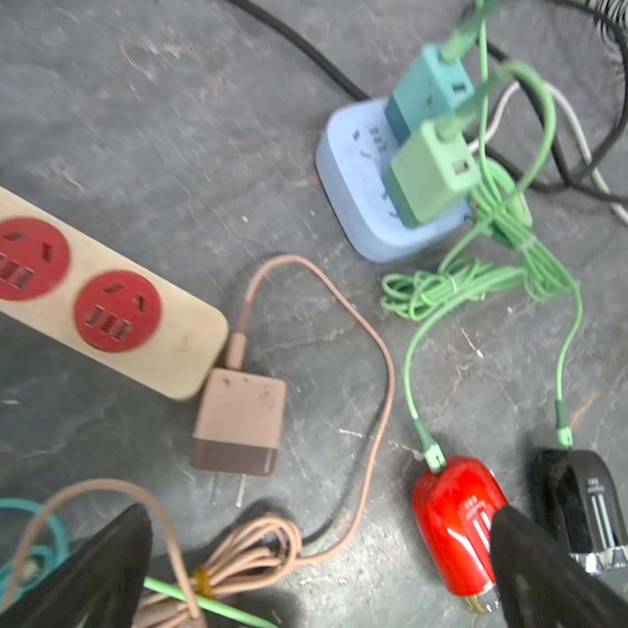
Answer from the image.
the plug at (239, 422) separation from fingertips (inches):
3.4
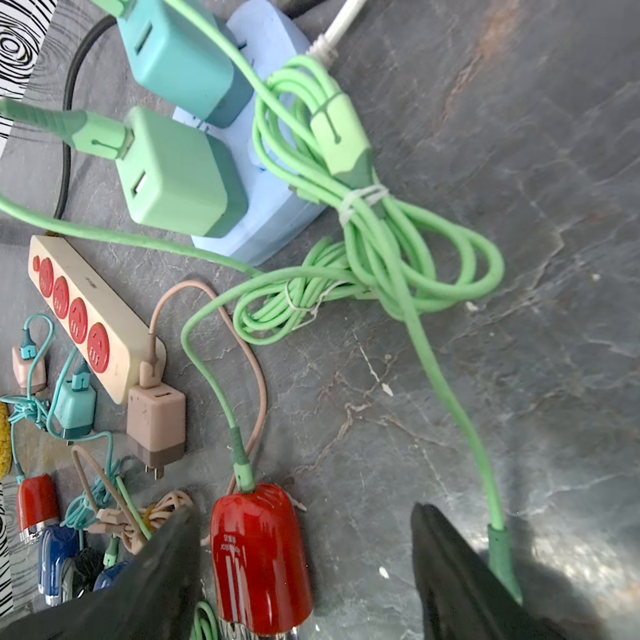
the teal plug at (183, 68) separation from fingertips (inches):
6.2
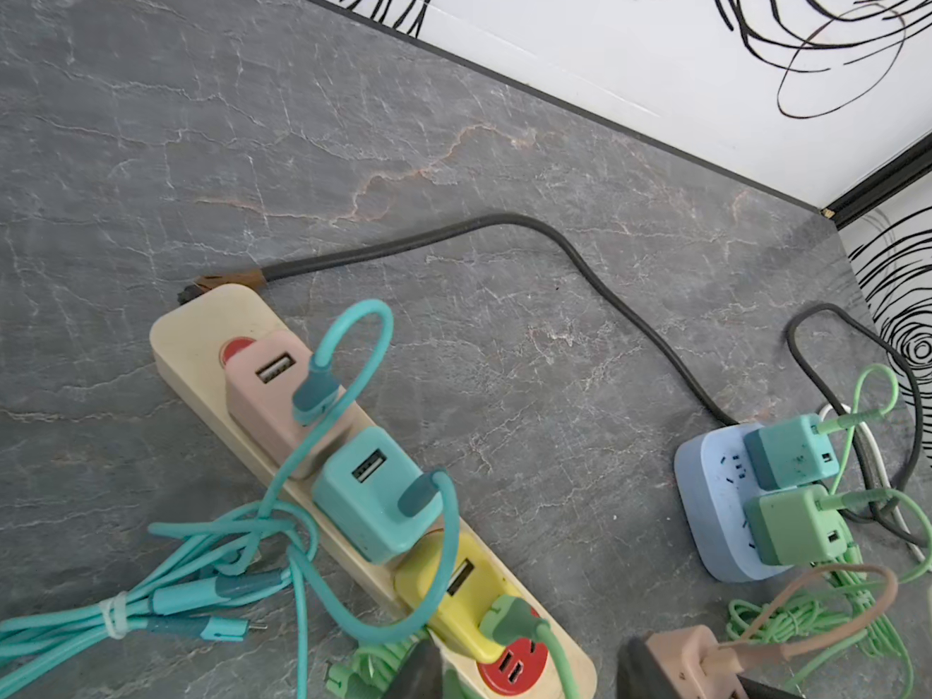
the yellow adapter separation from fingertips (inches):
3.1
